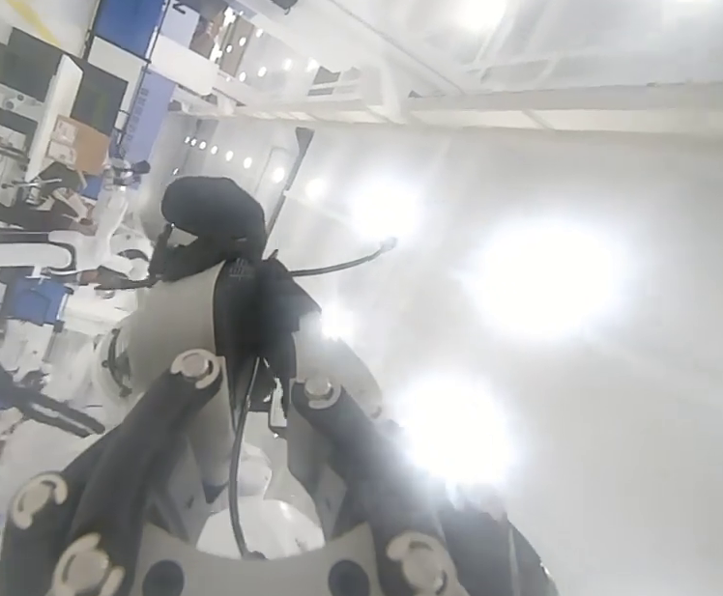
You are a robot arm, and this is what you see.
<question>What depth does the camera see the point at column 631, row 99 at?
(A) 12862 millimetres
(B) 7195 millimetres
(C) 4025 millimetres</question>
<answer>C</answer>
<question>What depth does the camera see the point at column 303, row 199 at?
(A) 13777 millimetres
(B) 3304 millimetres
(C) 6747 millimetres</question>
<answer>C</answer>
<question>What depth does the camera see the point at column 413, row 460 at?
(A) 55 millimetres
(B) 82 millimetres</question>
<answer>B</answer>
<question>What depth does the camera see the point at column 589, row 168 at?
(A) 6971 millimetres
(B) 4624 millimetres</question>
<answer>B</answer>
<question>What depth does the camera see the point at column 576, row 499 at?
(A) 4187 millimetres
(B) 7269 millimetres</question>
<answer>A</answer>
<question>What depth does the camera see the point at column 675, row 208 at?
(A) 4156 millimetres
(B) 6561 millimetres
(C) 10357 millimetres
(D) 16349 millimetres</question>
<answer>A</answer>
